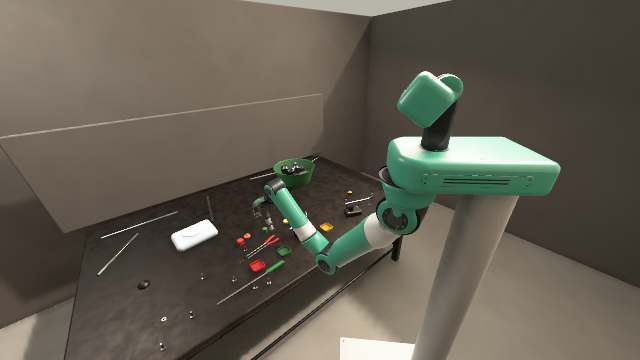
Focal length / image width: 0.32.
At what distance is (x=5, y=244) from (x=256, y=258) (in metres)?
1.903

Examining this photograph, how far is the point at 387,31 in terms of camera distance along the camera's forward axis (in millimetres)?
2915

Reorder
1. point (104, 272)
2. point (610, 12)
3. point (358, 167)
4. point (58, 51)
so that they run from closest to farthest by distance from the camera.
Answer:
point (104, 272) → point (58, 51) → point (610, 12) → point (358, 167)

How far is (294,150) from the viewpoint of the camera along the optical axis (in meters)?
2.713

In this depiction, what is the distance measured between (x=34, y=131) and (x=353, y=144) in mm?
3280

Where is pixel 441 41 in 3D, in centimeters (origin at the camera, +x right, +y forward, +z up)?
(133.1, 248.2, 151.8)

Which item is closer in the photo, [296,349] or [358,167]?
[296,349]

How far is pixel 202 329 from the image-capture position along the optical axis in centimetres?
103.6

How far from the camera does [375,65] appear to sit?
320.3cm

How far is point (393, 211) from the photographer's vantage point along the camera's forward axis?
0.588 metres

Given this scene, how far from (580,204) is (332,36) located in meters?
3.022

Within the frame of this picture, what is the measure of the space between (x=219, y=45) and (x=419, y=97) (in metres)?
2.200

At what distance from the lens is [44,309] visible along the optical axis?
191.1 centimetres

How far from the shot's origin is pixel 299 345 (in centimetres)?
161.5

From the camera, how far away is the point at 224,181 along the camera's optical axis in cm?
229.8

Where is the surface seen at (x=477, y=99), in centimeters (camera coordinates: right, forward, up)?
(166.3, 239.1, 85.0)

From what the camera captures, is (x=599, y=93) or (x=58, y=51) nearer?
(x=58, y=51)

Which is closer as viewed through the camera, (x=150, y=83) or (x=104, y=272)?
(x=104, y=272)

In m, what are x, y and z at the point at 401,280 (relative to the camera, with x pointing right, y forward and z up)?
(0.742, 2.061, -0.915)

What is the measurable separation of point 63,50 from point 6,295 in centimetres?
189.6

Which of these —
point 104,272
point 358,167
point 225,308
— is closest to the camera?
point 225,308

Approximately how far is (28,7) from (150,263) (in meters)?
1.713

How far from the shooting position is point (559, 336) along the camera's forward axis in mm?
1614
